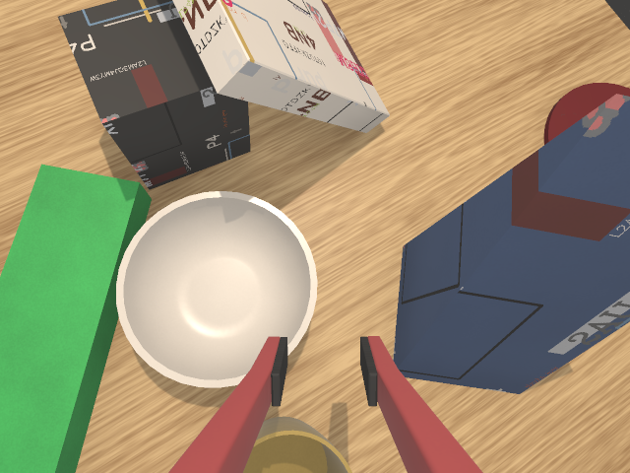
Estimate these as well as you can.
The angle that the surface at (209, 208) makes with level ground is 65°.
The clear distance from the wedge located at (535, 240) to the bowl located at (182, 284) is 1.8 inches.
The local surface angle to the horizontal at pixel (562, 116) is 0°.
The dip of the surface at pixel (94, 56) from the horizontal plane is 0°.
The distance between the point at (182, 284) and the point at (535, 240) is 5.9 inches.
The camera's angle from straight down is 17°.
